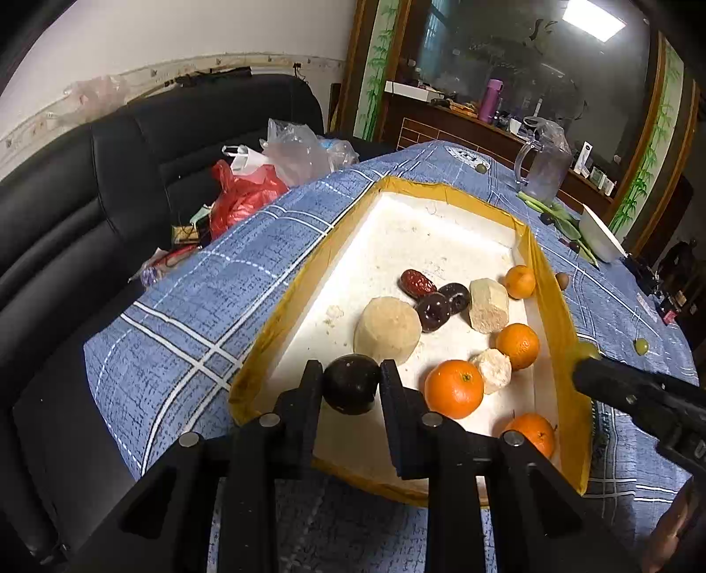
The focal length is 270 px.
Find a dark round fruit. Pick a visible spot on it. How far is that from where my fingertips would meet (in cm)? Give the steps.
Where the fingertips would meet: at (351, 367), depth ≈ 13.1 cm
Dark round fruit: at (352, 384), depth ≈ 11.1 cm
Forward = object depth − fingertip depth = 11.1 − 13.1 = -2.0 cm
Right of the fingertips ≈ 0.1 cm
Down from the fingertips ≈ 0.2 cm
Straight-line distance = √(forward² + right² + down²) = √((-2.0)² + 0.1² + 0.2²) = 2.0 cm
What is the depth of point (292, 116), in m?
0.956
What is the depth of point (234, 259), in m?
0.190
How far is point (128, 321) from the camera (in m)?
0.144
